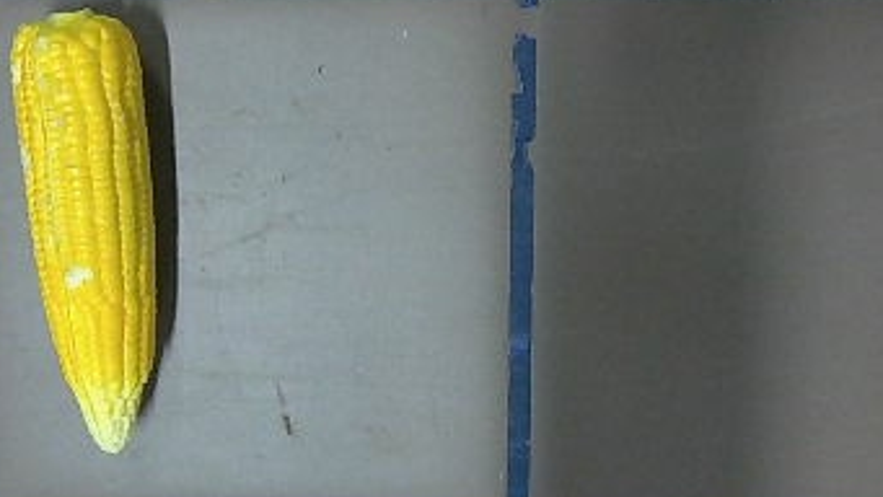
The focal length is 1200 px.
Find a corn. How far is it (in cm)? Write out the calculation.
Pixel: (76, 68)
Endpoints: (68, 14), (122, 446)
Size in the image = √((122 - 68)² + (446 - 14)²) = 435 px
Physical size ≈ 18.4 cm
Distance = focal length · physical size / size in the image = 1200 · 18.4 / 435 = 50.8 cm
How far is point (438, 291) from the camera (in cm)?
51.5
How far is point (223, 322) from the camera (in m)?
0.52
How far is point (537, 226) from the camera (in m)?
0.51
